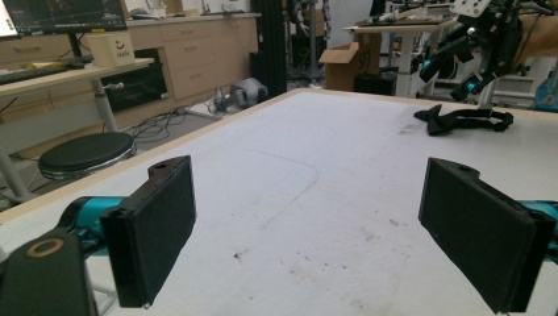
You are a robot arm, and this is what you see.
### is the spot at pixel <157, 48> more distant from the lens than the spot at pixel <441, 300>
Options: Yes | No
Yes

### is the spot at pixel <517, 256> more distant from the lens than the spot at pixel <119, 17>
Options: No | Yes
No

### is the spot at pixel <486, 33> more distant from the lens than the spot at pixel <271, 260>
Options: Yes | No
Yes

